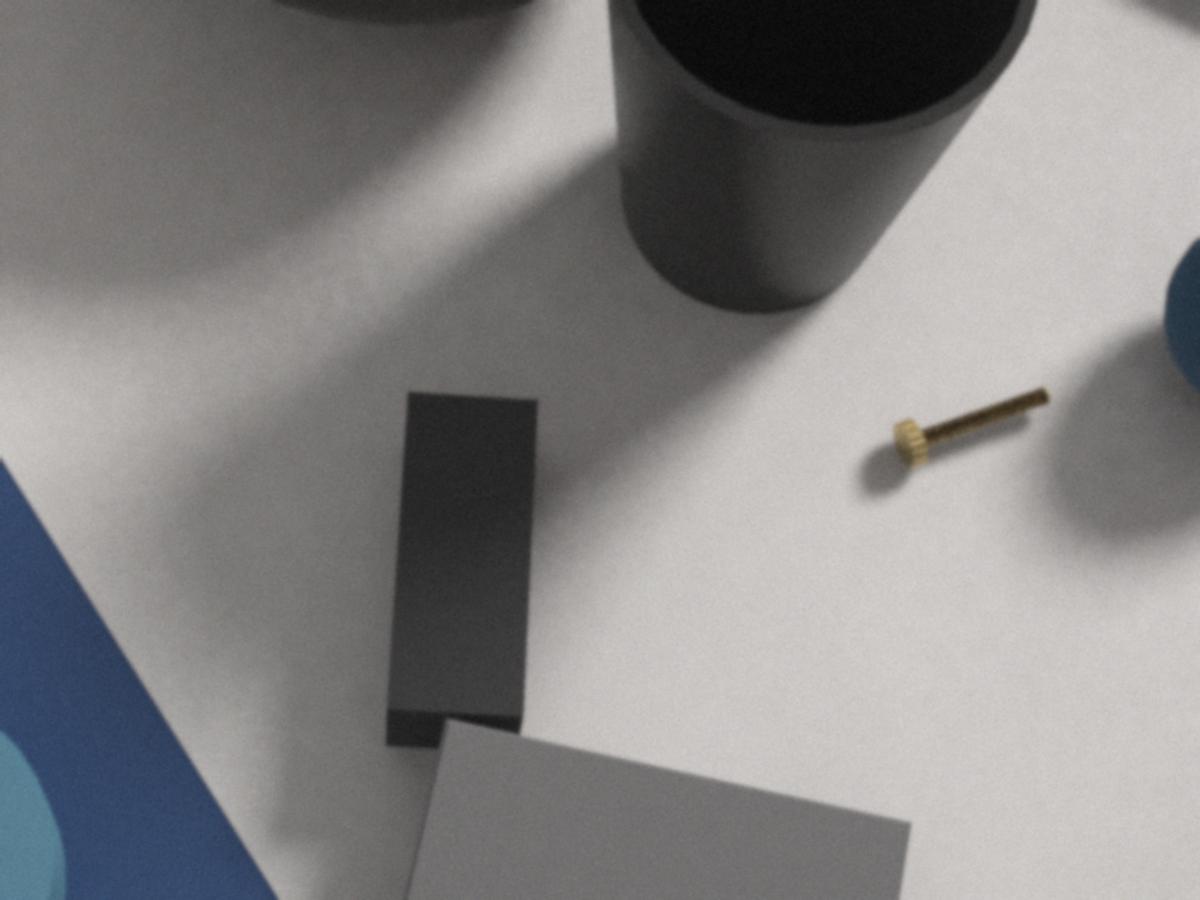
Query: From where this photo was taken, how far away is the block at 462,567? Answer in a sentence.
Result: The distance between the camera and the block at 462,567 comes out to 19.2 inches.
Query: What's the z-distance of the point at 17,791 from the camera? Answer in a sentence.
Result: The estimated depth of the point at 17,791 from the camera is 18.5 inches.
Query: Estimate the distance that separates the bolt at 919,438 and the block at 462,567. Answer in a sentence.
Result: The 3D distance between the bolt at 919,438 and the block at 462,567 comes to 3.9 inches.
Query: Is the gap between the camera and the bolt at 919,438 smaller than 40 inches?
Result: yes
Query: The point at 1115,174 vs the point at 83,893, which is nearer the lens? Answer in a sentence.
Result: Of the two, the point at 1115,174 and the point at 83,893, the one nearest the camera is the point at 83,893.
Query: Next, the distance between the point at 1190,647 and the point at 1115,174. Answer in a sentence.
Result: A string stretched from the point at 1190,647 to the point at 1115,174 would measure 4.2 inches.
Query: Judging from the image, how far is the point at 199,299 from the point at 83,893? Answer in a sentence.
Result: Between the point at 199,299 and the point at 83,893, the distance is 4.9 inches.
